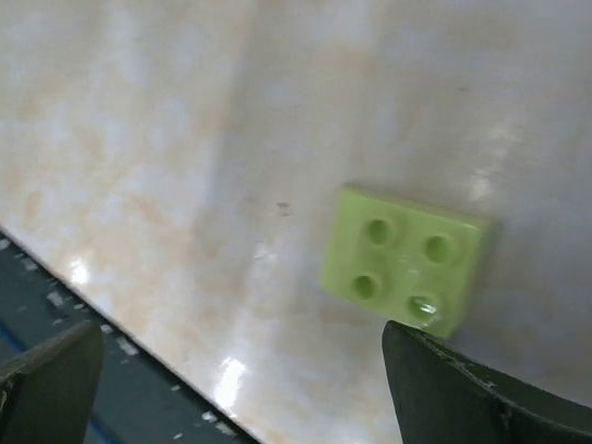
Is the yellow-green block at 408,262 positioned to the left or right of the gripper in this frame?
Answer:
Right
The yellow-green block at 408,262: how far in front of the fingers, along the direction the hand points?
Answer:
Approximately 0.5cm
